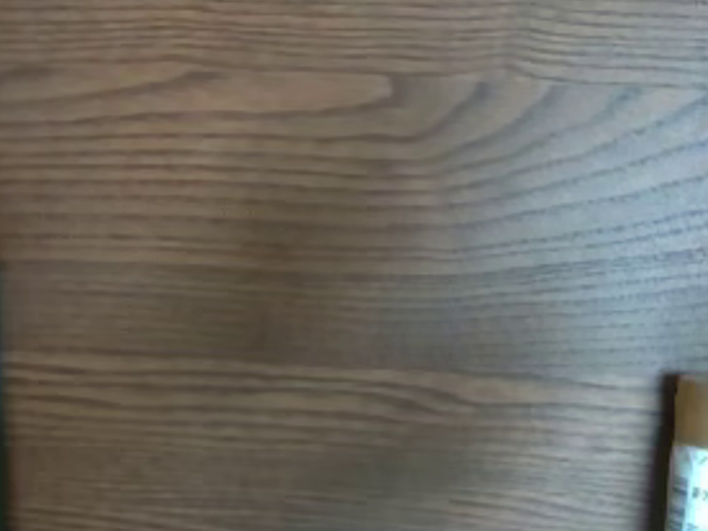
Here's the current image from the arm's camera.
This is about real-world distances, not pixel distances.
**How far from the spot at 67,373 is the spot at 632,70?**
27.9 cm

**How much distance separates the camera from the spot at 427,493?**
35.9 cm

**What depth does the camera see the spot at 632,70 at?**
34.6 cm

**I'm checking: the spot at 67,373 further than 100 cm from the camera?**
no

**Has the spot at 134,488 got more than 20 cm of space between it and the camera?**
yes

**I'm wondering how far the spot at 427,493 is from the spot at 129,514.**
13.5 cm

